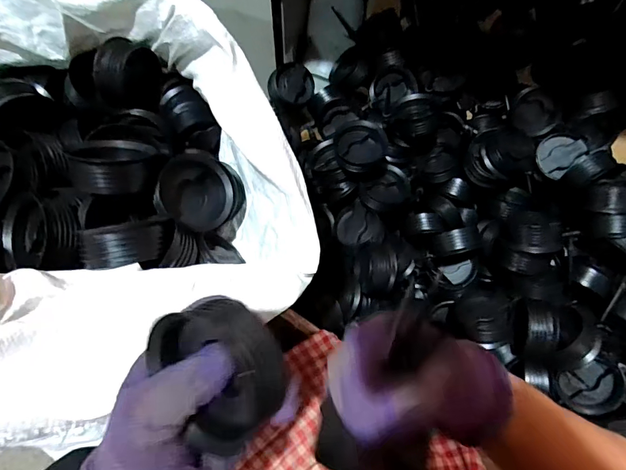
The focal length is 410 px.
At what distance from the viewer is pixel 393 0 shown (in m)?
0.766

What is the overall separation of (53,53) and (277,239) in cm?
34.0

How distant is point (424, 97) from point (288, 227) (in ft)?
1.152

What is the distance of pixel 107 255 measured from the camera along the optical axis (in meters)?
0.335

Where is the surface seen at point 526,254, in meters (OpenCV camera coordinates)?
(0.281, 0.026, 0.529)

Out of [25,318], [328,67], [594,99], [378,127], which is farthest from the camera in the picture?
[328,67]

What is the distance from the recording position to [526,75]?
73.7cm

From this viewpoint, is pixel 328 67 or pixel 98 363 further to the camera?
pixel 328 67

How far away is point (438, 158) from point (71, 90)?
1.683 feet

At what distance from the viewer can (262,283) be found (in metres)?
0.352

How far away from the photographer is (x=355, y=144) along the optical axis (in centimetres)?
59.7

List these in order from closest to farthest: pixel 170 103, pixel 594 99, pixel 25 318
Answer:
1. pixel 25 318
2. pixel 170 103
3. pixel 594 99

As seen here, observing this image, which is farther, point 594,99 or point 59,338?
point 594,99

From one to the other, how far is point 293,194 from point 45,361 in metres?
0.229

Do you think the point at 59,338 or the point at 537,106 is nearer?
the point at 59,338

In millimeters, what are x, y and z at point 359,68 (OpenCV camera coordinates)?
(79, -280, 688)

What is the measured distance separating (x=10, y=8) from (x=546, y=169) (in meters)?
0.674

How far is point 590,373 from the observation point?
0.530 metres

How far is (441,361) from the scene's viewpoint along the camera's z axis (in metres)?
0.229

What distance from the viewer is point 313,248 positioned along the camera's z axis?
13.91 inches

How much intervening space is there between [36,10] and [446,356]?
520 mm

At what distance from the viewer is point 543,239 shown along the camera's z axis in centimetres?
51.7

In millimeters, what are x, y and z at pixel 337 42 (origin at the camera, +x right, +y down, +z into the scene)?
(43, -331, 703)
